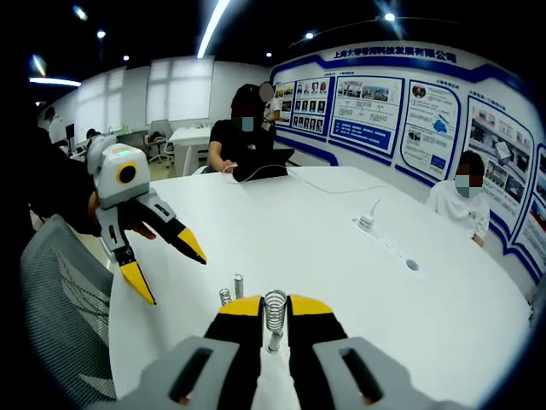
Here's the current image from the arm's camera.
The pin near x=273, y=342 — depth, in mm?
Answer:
Approximately 158mm.
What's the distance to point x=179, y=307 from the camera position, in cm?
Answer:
Approximately 20.7cm.
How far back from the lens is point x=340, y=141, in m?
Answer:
Approximately 2.536m.
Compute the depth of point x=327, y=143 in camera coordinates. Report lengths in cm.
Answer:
Approximately 281.3cm.
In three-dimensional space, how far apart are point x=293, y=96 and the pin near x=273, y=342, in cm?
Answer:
Approximately 404.5cm.
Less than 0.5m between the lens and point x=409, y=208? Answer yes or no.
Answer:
No.
